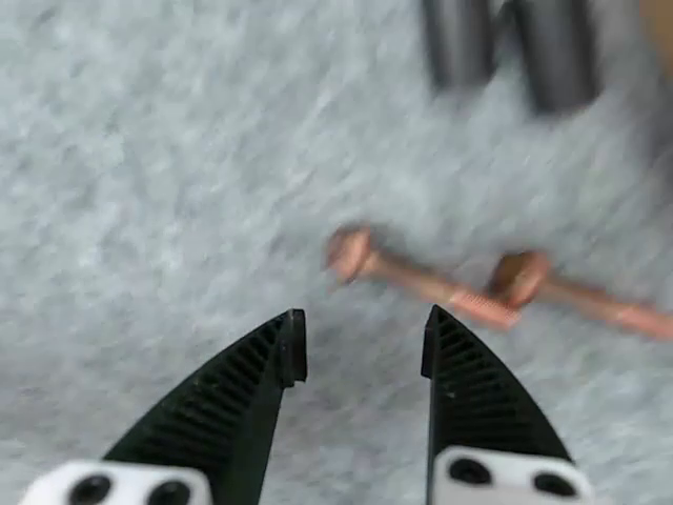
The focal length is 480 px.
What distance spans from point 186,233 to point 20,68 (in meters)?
0.070

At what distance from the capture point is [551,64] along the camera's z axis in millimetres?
137

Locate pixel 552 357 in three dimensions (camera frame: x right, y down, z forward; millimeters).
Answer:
(95, 46, 198)

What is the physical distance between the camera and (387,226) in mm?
171

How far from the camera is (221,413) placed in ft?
0.299

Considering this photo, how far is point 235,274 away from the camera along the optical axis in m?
0.176

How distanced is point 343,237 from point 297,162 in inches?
1.23

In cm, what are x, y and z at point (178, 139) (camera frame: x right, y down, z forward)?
(-4.7, -3.4, 15.5)

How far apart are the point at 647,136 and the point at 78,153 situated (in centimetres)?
18.8

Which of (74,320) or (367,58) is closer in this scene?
(367,58)

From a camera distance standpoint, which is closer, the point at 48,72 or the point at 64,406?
the point at 48,72

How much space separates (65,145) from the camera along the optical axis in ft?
0.509

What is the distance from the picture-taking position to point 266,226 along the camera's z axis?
16.9 centimetres

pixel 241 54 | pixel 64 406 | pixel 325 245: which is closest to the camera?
pixel 241 54

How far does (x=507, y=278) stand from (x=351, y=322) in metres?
0.060

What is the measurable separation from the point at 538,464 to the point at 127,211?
0.468 feet

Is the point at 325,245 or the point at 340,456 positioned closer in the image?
the point at 325,245

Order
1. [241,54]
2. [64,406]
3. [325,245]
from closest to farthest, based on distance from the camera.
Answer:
[241,54], [325,245], [64,406]

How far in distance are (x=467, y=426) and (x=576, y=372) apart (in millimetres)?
144

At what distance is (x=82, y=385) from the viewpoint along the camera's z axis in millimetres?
196

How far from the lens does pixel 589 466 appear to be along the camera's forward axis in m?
0.228

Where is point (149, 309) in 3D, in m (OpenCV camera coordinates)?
(-0.066, 0.024, 0.182)

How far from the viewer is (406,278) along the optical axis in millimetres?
168
